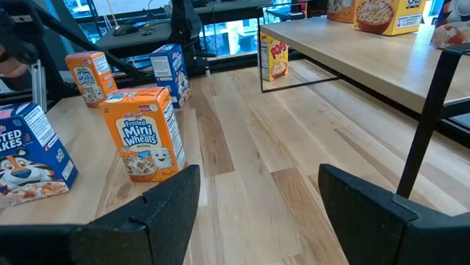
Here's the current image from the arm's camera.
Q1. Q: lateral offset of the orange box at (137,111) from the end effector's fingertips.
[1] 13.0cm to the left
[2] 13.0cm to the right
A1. [1] 13.0cm to the left

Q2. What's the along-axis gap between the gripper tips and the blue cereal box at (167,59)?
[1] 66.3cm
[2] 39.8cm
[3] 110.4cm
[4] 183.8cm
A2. [2] 39.8cm

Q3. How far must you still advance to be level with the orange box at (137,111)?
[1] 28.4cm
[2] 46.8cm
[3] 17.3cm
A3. [3] 17.3cm

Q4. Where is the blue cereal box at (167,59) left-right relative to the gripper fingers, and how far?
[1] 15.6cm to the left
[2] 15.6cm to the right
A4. [1] 15.6cm to the left

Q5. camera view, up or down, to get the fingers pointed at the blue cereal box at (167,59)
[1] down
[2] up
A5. [2] up

